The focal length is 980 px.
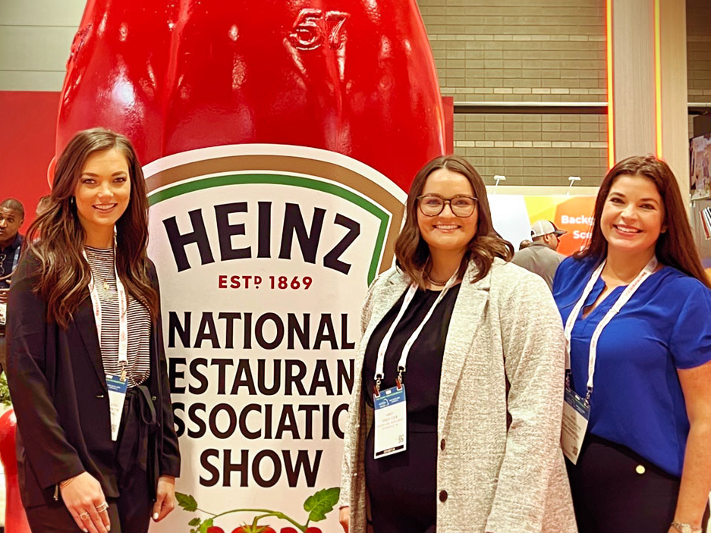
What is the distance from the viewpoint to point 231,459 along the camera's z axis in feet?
5.10

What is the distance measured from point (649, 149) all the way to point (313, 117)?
0.84m

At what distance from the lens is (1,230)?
3.74 m

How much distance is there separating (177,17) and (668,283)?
0.85 m

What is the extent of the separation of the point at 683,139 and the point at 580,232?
4793 millimetres

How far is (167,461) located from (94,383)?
17 centimetres

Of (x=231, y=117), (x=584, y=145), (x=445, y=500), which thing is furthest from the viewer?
(x=584, y=145)

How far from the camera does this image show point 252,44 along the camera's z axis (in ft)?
5.06

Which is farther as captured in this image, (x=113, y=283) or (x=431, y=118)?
(x=431, y=118)

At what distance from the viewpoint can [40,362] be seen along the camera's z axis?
1.31 meters

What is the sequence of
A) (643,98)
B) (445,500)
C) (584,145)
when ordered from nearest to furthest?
(445,500), (643,98), (584,145)

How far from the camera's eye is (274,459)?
157 cm

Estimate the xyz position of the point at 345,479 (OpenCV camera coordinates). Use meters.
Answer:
(-0.01, 0.30, 1.37)

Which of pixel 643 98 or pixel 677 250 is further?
pixel 643 98

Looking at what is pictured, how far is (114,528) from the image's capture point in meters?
1.33

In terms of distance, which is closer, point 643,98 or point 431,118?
point 431,118

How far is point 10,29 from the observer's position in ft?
27.4

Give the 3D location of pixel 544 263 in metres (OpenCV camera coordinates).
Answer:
(0.67, -0.01, 3.54)

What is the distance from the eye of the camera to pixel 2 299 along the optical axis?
12.0 feet

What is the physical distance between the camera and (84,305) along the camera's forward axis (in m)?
1.33

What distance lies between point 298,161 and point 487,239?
35 centimetres

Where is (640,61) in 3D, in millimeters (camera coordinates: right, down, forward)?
(588, -425, 2063)

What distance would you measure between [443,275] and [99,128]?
546 mm
